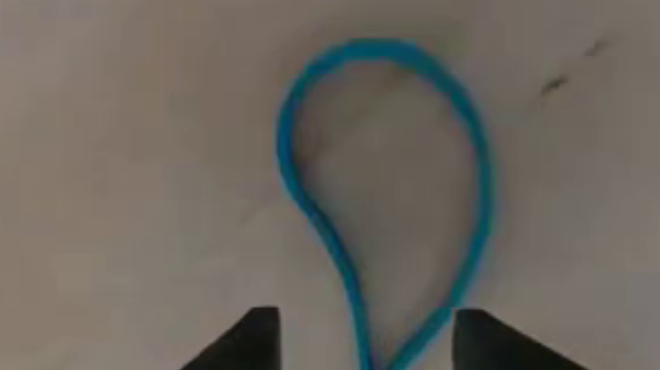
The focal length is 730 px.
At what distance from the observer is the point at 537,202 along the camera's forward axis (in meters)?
0.11

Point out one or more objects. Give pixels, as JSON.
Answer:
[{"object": "blue rubber band", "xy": [389, 232]}]

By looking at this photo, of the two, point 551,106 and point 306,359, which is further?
point 306,359

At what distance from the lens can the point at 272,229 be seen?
0.381 feet

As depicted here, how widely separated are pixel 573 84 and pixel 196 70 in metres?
0.05

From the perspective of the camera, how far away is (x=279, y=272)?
0.391ft

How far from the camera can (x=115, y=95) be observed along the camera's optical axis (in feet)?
0.36

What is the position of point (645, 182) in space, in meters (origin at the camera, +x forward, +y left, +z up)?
(0.108, -0.045, 0.000)

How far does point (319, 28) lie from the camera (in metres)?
0.10

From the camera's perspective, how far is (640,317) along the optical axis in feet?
0.38

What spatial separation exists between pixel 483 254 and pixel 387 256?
0.01 metres

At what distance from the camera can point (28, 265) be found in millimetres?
123

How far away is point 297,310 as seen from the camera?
0.12m

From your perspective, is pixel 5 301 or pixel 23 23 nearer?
pixel 23 23

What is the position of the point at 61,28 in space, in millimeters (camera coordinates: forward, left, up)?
(106, 40, 23)

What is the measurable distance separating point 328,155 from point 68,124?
4.1 centimetres

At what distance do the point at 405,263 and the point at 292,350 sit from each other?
2.6 cm

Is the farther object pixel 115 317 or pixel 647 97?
pixel 115 317
